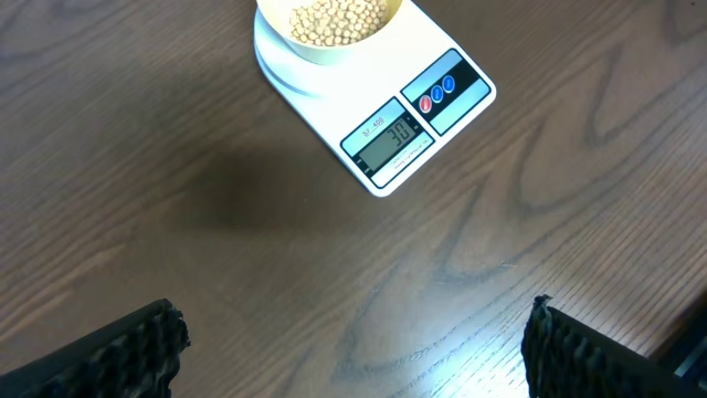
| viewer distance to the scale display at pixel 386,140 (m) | 0.318 |
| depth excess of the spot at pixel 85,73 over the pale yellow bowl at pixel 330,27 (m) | 0.060 |
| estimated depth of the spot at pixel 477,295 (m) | 0.309 |
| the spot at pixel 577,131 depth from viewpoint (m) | 0.336 |
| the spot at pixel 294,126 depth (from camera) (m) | 0.343 |
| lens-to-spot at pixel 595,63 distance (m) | 0.349 |
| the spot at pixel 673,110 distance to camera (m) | 0.338 |
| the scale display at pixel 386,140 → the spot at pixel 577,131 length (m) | 0.183 |
